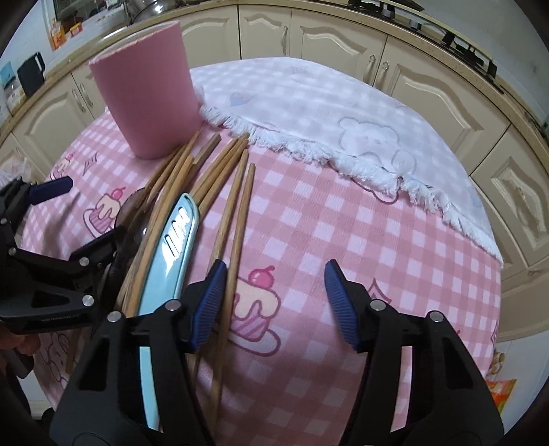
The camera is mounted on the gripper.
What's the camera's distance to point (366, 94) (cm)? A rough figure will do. approx. 23 cm
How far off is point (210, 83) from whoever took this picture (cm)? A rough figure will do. approx. 23 cm
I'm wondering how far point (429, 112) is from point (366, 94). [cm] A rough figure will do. approx. 40 cm
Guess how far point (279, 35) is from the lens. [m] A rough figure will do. approx. 0.67 m
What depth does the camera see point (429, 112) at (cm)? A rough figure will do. approx. 43 cm
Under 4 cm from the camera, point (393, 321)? nope
